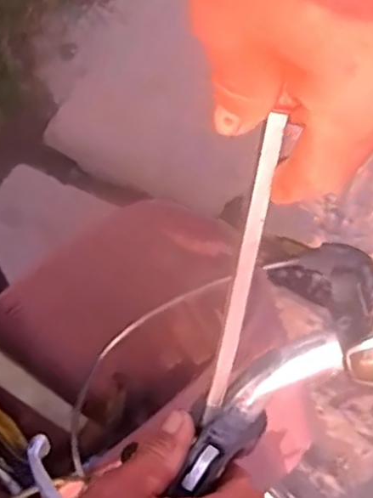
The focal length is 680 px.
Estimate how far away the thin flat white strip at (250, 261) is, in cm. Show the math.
Edges: (279, 112), (213, 409)
Actual size ≈ 13.8 cm
Size in the image = √((279 − 213)² + (409 − 112)²) = 304 px
Distance from the camera = focal length × actual size / size in the image = 680 × 13.8 / 304 = 30.9 cm
